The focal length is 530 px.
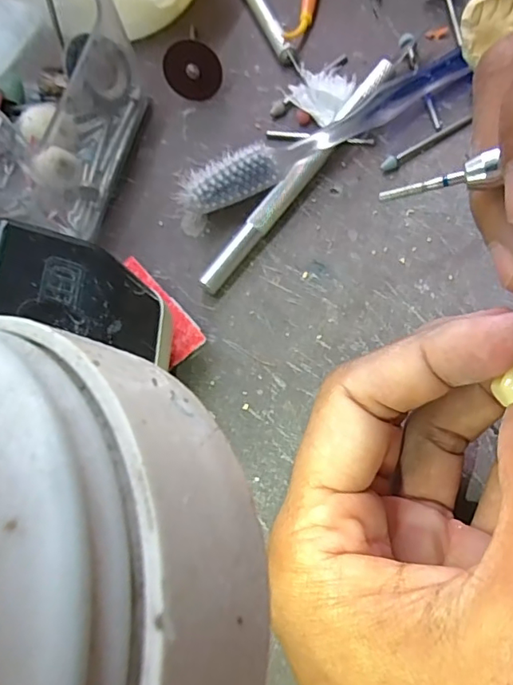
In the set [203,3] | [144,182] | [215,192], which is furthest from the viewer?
[203,3]

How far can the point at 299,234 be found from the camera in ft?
0.670

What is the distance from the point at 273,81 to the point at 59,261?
0.143 metres

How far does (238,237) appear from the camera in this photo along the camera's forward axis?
0.200m

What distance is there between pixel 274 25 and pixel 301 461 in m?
0.206

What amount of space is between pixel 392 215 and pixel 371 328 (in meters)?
0.047

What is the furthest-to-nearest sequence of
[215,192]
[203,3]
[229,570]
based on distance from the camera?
[203,3] > [215,192] > [229,570]

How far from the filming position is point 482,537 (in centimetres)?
12.1

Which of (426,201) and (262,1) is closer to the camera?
(426,201)

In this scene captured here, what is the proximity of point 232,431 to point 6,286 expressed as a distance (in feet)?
0.251

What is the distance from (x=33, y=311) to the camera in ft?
0.455

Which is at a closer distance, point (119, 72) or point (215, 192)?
point (215, 192)

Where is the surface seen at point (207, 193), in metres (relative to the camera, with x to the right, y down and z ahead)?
(-0.015, -0.052, 0.203)

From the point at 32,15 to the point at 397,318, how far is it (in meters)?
0.191

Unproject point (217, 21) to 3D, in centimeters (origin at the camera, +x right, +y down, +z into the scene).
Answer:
(-1.4, -14.6, 26.6)

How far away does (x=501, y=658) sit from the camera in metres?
0.073

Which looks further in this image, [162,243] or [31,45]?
[31,45]

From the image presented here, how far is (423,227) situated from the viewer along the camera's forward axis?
0.624 feet

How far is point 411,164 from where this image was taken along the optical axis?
0.203m

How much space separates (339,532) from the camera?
0.342 ft

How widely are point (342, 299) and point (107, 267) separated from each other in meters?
0.078

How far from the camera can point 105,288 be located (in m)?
0.149

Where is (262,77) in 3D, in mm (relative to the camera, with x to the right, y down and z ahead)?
(6, -112, 242)
